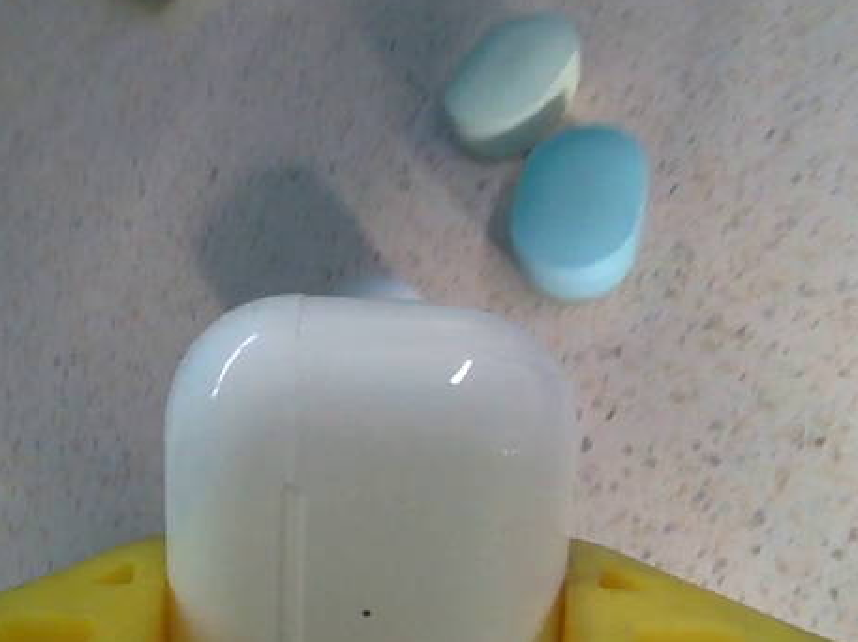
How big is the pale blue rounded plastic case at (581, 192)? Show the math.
Physical span ≈ 5.9 cm
Edge pixels: (565, 299), (591, 127)
Span in pixels = √((591 - 565)² + (299 - 127)²) = 174 px
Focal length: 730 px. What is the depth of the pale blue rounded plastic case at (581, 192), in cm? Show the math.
Distance from the camera = focal length × physical span / span in pixels = 730 × 5.9 / 174 = 24.8 cm
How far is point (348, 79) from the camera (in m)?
0.339
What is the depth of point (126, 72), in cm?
40.8
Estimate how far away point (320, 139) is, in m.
0.325
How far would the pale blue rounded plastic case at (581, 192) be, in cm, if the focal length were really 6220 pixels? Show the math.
Distance from the camera = focal length × physical span / span in pixels = 6220 × 5.9 / 174 = 210.9 cm
